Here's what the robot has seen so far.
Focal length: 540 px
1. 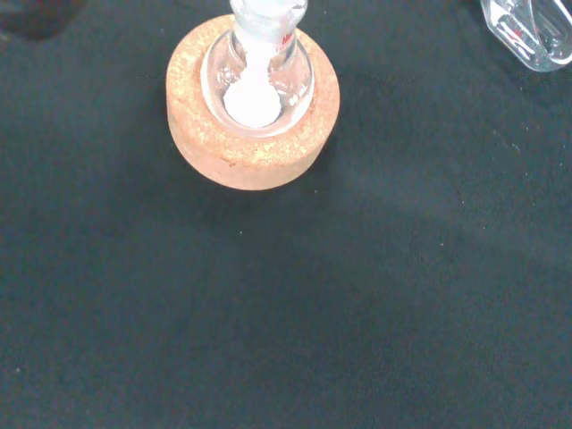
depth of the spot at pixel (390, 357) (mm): 248
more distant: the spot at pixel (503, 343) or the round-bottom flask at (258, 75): spot at pixel (503, 343)
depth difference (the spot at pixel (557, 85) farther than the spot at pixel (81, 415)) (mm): 104
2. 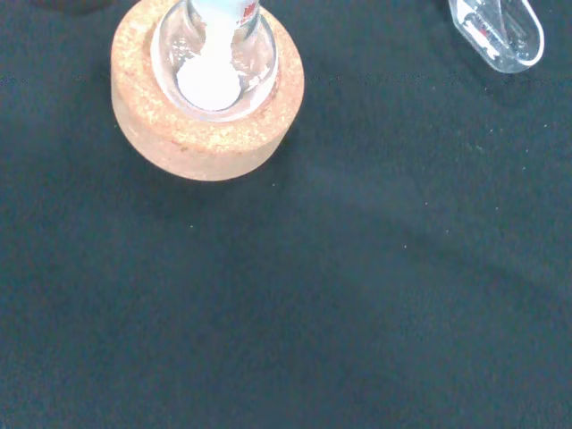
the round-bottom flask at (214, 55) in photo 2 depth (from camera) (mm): 206
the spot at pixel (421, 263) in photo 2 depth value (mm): 257
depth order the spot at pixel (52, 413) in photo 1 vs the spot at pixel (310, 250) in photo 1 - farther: spot at pixel (310, 250) in photo 1
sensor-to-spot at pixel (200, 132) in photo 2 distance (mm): 210
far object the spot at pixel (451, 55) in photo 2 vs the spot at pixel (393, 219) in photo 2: spot at pixel (451, 55) in photo 2
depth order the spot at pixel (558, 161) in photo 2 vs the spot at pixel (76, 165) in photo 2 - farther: spot at pixel (558, 161) in photo 2
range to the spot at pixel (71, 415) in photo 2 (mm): 193
